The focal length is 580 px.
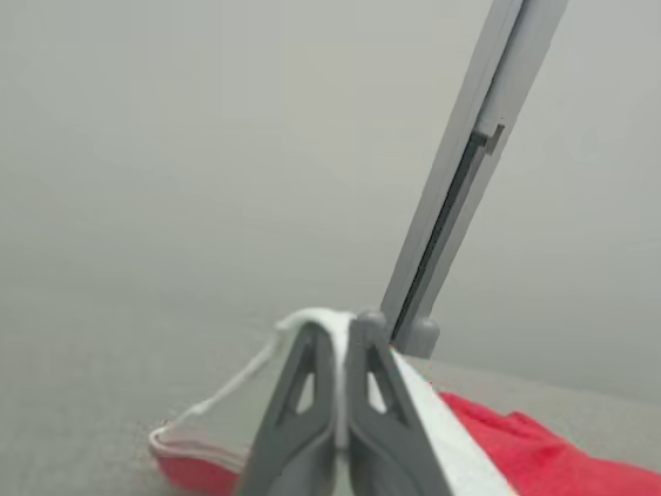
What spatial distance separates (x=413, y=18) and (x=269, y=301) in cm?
36.1

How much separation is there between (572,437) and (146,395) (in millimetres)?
287

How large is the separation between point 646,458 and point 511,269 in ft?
1.220

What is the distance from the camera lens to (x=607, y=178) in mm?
684

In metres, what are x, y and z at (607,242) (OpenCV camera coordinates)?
(0.355, -0.008, 0.722)

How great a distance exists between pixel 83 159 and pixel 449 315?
18.90 inches

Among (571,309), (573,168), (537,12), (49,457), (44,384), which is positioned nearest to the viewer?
(49,457)

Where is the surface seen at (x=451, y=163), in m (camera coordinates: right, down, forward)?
(0.139, -0.097, 0.663)

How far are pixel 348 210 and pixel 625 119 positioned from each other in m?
0.333

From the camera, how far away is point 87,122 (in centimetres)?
61.2

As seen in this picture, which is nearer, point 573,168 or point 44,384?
point 44,384

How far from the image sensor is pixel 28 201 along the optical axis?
2.110 ft

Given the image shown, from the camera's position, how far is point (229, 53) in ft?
1.946

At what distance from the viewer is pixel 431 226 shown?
69.8cm

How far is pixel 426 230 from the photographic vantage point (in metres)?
0.700

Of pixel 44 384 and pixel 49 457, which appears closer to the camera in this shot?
pixel 49 457

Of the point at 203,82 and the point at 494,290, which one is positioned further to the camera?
the point at 494,290

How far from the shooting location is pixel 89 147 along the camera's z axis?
0.623 meters

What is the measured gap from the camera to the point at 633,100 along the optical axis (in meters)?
0.643

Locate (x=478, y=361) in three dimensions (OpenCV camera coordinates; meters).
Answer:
(0.212, 0.160, 0.802)

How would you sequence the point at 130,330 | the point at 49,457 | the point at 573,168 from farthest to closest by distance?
the point at 573,168, the point at 130,330, the point at 49,457

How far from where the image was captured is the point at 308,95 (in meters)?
0.617

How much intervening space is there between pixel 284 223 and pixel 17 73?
12.02 inches
